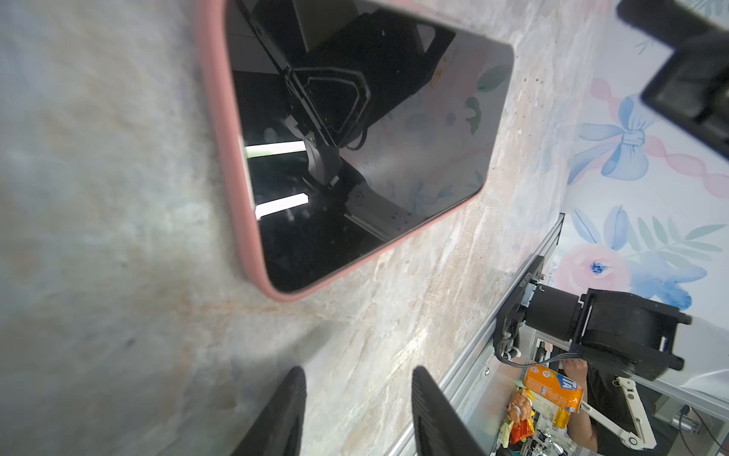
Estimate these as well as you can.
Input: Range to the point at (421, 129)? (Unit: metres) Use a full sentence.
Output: The point at (421, 129) sits 0.10 metres from the camera.
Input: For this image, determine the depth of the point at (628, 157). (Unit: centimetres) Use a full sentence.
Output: The range from the camera to the point at (628, 157) is 48 centimetres.
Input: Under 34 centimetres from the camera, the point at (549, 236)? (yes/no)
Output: No
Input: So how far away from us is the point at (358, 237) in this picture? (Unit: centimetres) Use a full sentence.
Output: Along the camera's viewing axis, the point at (358, 237) is 9 centimetres out.
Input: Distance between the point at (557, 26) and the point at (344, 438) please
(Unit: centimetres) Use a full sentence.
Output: A straight line from the point at (557, 26) to the point at (344, 438) would be 35 centimetres long.
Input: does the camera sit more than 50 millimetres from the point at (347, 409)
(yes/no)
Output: Yes
